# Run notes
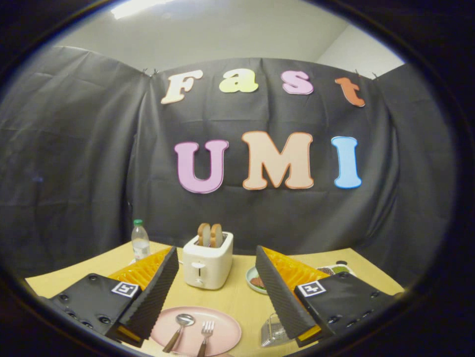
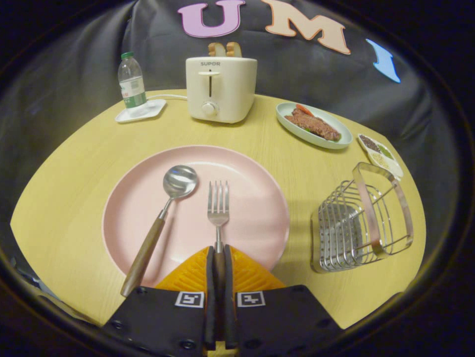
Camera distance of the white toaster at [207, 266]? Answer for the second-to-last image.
377mm.
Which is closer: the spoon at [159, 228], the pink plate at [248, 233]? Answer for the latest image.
The spoon.
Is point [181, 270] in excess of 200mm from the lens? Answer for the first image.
Yes.
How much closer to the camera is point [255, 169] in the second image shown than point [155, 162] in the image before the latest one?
599mm.
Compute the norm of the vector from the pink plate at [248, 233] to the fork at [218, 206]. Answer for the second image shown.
52mm.
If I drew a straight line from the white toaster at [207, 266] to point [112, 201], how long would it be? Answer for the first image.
738mm.
